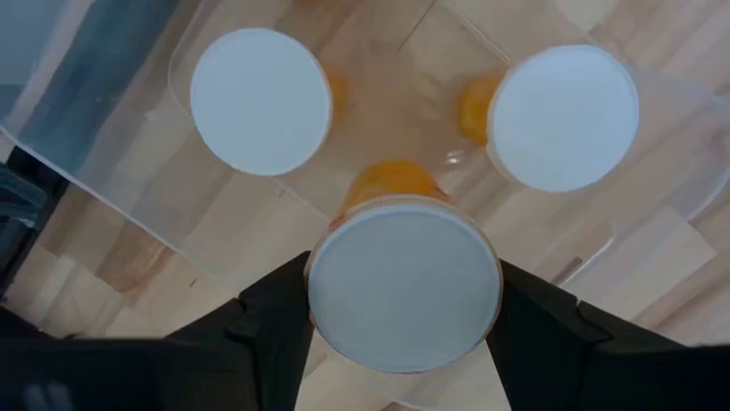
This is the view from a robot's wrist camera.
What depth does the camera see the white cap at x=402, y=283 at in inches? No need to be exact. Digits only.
3
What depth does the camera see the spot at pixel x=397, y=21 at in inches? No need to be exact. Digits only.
7
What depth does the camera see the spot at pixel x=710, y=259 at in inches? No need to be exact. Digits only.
7
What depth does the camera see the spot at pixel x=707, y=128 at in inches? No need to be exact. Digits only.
7
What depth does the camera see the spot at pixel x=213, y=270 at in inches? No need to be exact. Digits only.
8
